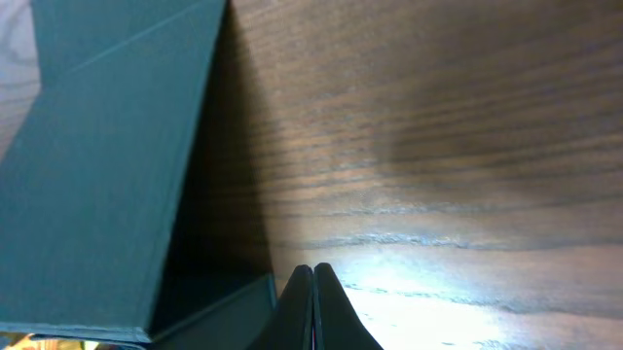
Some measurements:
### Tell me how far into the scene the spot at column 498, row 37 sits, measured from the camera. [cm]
approximately 13.0 centimetres

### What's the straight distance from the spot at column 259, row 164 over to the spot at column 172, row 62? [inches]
approximately 2.9 inches

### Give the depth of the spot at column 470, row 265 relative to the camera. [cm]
approximately 13.7 centimetres

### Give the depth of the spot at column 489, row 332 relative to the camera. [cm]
approximately 13.4 centimetres

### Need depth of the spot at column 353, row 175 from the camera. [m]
approximately 0.158 metres

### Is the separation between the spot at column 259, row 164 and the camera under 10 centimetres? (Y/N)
N

